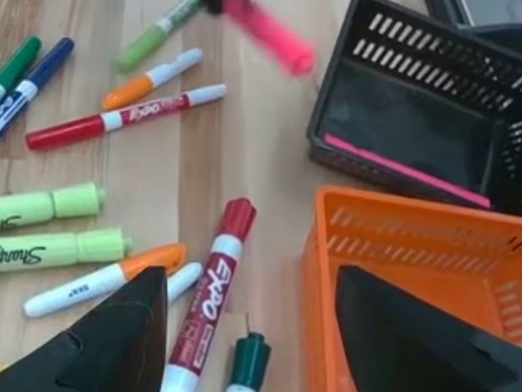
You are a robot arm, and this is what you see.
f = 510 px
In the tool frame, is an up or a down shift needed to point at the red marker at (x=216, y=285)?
Down

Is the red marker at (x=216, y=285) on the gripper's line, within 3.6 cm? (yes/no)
No

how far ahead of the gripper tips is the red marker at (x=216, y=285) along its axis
5.3 in

